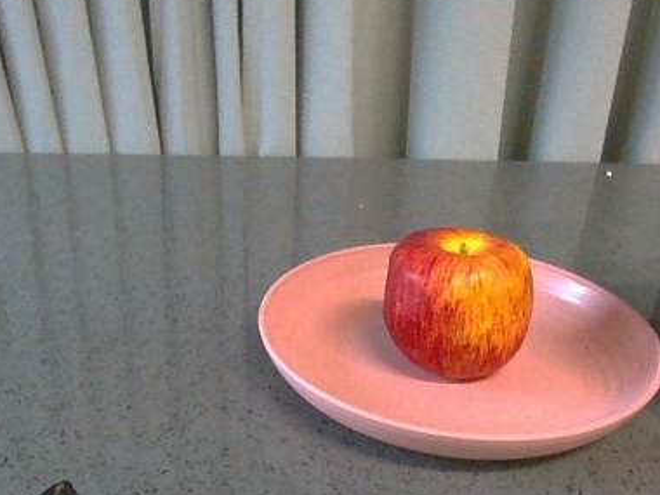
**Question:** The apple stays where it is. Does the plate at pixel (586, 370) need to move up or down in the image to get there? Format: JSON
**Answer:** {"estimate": "up"}

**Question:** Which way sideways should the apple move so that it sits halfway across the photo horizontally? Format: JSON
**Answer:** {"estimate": "left"}

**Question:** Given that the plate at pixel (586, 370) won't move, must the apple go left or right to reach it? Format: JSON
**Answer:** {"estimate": "right"}

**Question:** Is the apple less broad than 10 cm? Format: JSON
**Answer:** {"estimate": true}

